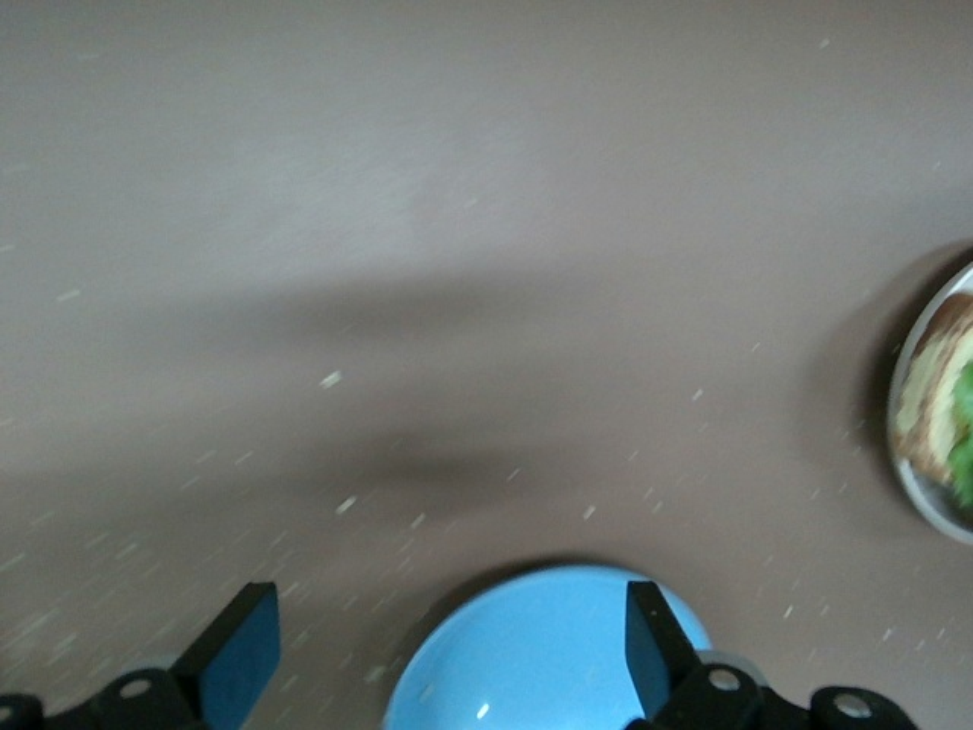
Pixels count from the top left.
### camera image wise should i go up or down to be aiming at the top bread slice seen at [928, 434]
It's up.

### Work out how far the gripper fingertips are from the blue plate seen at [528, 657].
8.8 inches.

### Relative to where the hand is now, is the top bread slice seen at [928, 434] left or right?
Should be right.

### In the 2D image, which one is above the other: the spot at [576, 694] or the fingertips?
In the 2D image, the fingertips are above the spot at [576, 694].

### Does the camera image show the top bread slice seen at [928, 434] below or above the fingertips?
In the camera image, the top bread slice seen at [928, 434] is above the fingertips.

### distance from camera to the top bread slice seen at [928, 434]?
Roughly 12.5 inches from the viewpoint.

